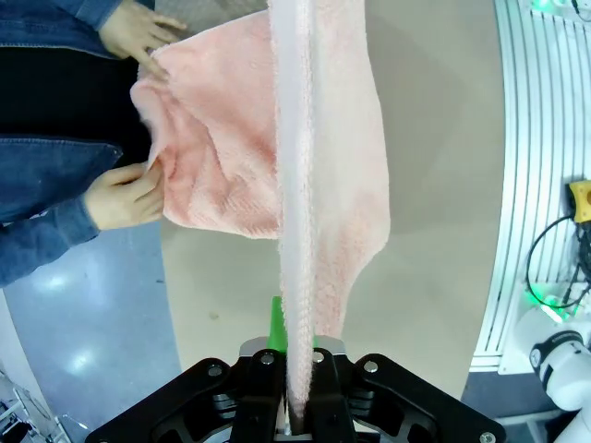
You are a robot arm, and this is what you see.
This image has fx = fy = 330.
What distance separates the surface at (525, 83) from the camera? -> Roughly 52.0 cm.
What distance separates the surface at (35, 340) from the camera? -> Roughly 227.6 cm.
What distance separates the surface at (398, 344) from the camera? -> Roughly 55.4 cm.
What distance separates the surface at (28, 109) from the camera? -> Roughly 31.3 cm.
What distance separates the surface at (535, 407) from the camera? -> Roughly 146.4 cm.
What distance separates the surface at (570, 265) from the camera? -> Roughly 57.2 cm.
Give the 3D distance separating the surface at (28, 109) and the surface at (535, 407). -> Best guess: 250.1 cm.
